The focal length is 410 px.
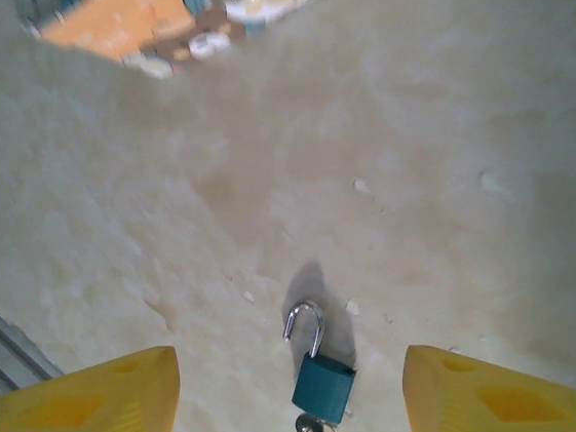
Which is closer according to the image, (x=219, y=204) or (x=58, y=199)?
(x=219, y=204)

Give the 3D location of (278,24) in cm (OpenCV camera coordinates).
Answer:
(-0.4, -9.3, 19.4)

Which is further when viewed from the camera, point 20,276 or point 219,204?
point 20,276

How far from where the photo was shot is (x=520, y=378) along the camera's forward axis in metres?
0.073

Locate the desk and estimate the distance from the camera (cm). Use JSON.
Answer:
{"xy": [473, 117], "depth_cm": 15.8}

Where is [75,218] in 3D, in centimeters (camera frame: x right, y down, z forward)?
(-14.0, 0.1, 26.5)

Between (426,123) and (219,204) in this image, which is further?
(219,204)

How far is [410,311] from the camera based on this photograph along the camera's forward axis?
0.565ft

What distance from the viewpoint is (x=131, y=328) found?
0.808ft

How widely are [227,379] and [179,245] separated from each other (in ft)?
0.253

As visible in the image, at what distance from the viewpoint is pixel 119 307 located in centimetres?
25.1

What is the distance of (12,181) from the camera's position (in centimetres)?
29.6

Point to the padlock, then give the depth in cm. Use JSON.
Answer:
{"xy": [321, 382], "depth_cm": 18.0}

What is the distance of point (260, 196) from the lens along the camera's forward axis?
0.202 meters

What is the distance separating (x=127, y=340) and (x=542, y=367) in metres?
0.219

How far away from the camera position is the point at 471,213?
0.160m

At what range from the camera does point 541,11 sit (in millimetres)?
146

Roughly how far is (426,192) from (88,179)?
0.207 metres

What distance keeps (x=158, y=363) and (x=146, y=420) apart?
0.011 meters
